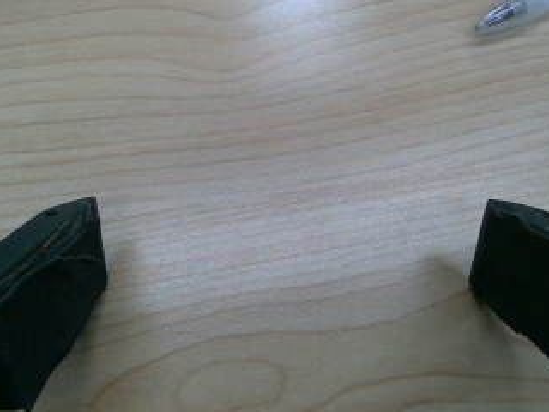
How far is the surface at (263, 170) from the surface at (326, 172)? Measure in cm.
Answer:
1.8 centimetres
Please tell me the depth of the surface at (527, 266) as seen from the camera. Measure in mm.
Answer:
70 millimetres
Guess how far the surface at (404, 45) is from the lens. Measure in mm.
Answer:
132 millimetres
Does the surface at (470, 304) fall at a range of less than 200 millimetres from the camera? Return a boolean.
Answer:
true
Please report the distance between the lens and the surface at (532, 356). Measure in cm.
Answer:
9.2 centimetres
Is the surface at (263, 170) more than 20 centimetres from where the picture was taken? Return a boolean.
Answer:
false
